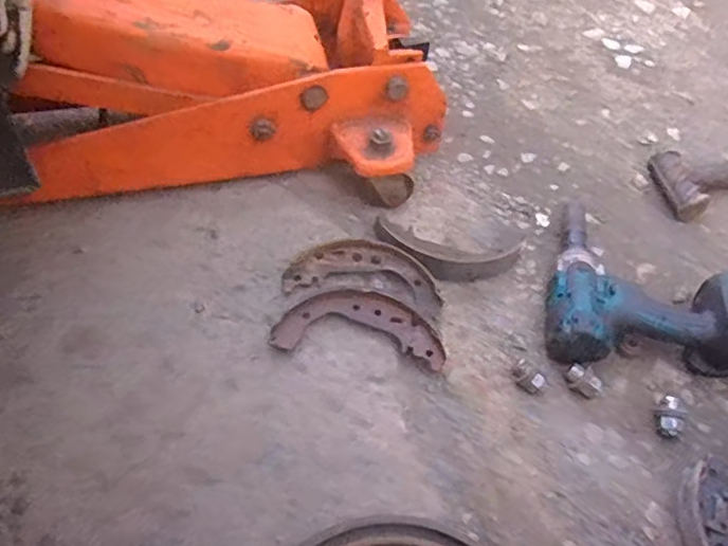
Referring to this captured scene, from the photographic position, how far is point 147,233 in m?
0.705

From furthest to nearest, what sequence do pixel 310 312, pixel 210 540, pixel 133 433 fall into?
pixel 310 312
pixel 133 433
pixel 210 540

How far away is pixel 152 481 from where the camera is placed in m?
0.547

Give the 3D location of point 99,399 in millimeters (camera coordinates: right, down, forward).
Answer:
(-256, 123, 592)

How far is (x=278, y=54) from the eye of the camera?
658 mm

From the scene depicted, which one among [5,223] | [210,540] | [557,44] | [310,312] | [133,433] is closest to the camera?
[210,540]

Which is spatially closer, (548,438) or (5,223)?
(548,438)

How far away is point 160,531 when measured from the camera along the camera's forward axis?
1.711 ft

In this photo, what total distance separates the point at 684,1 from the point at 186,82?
89.7 centimetres

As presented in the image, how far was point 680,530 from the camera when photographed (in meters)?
0.543

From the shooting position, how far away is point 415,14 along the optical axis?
101.2 cm

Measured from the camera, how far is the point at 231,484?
1.796 ft

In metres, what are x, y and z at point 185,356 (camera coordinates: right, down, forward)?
(-0.181, 0.084, 0.620)

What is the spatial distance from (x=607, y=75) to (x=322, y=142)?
0.499 metres

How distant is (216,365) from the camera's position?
0.615 m

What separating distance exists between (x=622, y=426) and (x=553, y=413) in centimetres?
6.8

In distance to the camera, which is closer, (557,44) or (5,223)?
(5,223)

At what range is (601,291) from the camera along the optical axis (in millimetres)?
627

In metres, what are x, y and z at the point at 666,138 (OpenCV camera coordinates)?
(0.424, -0.189, 0.857)

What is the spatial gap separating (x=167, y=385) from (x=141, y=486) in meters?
0.097

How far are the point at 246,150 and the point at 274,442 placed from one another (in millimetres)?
334

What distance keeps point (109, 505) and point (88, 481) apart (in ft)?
0.103

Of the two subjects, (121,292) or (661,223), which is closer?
(121,292)
